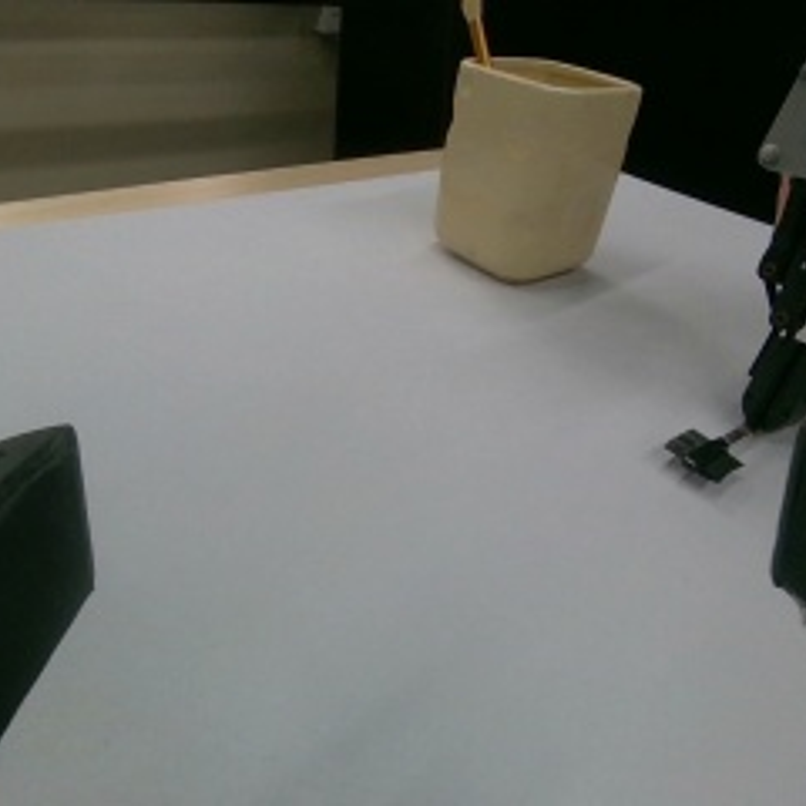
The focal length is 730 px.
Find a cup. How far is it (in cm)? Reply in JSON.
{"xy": [545, 112], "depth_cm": 36.9}
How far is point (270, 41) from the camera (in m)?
1.631
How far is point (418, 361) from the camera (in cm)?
34.1
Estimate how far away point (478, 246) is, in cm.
42.5
